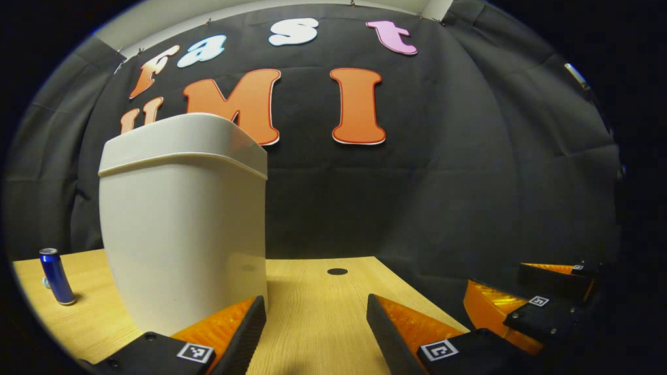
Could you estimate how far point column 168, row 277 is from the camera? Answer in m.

0.124m

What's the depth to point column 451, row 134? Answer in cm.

57.7cm

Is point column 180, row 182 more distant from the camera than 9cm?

yep

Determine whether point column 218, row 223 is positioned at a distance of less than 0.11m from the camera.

nope

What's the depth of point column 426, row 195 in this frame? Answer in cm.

62.8cm

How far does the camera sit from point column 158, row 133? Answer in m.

0.138m

